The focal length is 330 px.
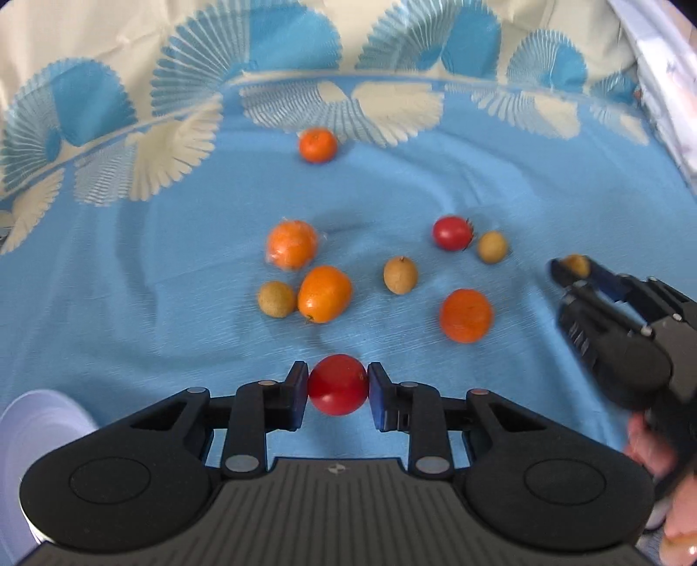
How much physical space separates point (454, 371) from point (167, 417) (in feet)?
0.601

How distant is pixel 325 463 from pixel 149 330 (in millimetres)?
222

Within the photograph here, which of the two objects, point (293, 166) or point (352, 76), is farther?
point (352, 76)

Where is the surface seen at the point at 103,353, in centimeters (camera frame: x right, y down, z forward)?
(-19.7, 5.1, 21.4)

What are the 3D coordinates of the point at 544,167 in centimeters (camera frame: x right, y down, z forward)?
(25.1, -15.2, 31.9)

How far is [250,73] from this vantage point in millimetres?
337

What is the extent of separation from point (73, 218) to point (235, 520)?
0.416 metres

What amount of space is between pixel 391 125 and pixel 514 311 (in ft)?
0.837

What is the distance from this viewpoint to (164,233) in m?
0.275

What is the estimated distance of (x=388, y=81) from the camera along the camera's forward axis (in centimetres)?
37.9

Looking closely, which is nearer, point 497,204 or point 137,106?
point 497,204

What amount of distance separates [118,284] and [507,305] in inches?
13.16

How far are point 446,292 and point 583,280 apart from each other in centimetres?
11.0

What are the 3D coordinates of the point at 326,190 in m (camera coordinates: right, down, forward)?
(-0.013, -0.095, 0.294)

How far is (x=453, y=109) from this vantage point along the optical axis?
371 millimetres

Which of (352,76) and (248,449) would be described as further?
(352,76)

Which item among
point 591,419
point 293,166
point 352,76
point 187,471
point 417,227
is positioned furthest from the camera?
point 352,76

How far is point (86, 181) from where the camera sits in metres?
0.321

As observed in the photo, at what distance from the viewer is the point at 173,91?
335 mm

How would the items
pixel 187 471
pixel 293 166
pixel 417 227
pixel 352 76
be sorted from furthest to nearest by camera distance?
pixel 352 76 > pixel 293 166 > pixel 417 227 > pixel 187 471

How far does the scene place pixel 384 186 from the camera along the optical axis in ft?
0.967

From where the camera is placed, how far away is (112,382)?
0.665 ft

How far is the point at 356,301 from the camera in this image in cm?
23.7
